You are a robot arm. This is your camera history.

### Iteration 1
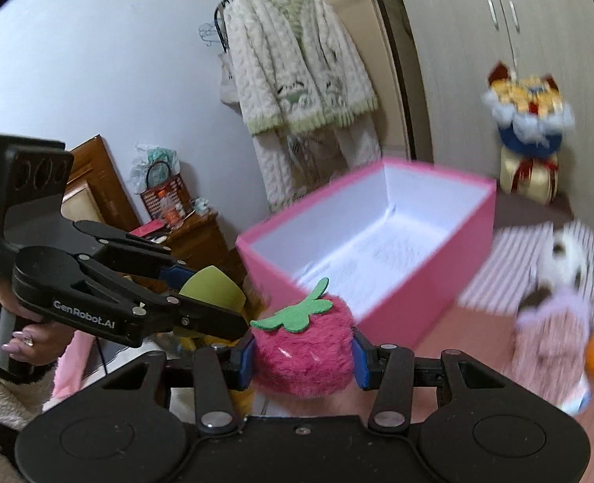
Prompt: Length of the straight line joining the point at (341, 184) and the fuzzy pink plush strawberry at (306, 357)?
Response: 13.7 inches

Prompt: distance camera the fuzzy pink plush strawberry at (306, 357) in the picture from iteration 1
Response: 4.5 inches

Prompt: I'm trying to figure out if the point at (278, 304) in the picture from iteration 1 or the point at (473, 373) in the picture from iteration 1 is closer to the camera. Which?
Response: the point at (473, 373) in the picture from iteration 1


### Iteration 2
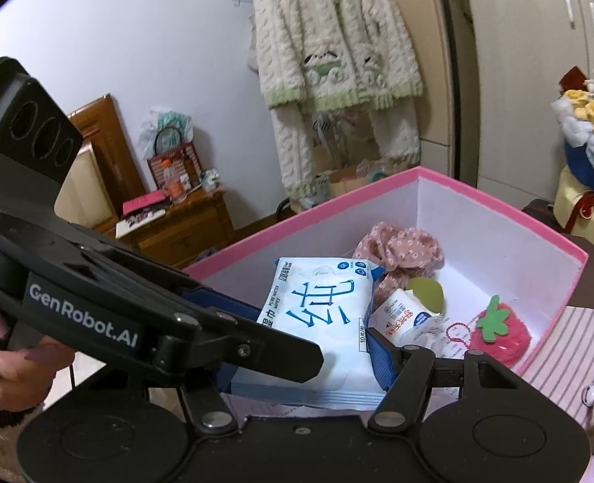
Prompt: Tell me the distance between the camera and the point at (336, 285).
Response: 6.3 inches

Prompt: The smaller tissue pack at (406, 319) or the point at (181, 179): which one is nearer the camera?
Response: the smaller tissue pack at (406, 319)

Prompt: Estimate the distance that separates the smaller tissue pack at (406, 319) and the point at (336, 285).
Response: 3.7 inches


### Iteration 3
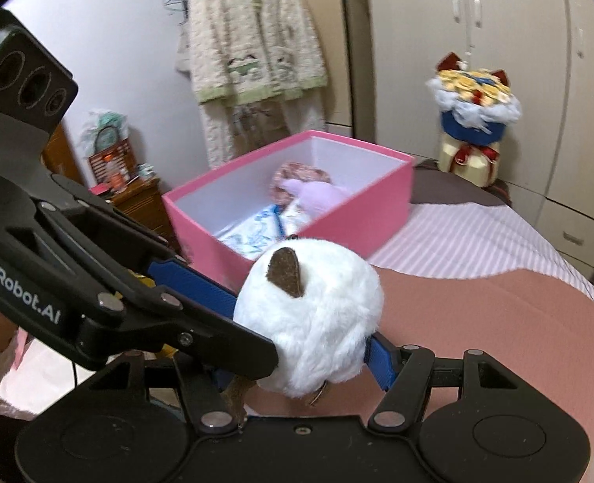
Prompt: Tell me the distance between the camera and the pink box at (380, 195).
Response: 13.6 inches

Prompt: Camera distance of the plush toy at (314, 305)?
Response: 4.4 inches

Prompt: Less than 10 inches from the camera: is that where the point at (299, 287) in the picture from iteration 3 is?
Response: yes

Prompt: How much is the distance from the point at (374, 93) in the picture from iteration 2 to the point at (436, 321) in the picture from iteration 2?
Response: 34.6 inches

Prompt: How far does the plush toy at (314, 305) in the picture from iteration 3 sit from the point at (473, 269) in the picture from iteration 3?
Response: 13.1 inches

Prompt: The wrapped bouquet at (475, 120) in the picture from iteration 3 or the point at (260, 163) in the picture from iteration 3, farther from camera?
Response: the wrapped bouquet at (475, 120) in the picture from iteration 3

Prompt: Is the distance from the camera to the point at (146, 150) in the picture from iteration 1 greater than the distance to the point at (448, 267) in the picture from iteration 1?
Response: yes

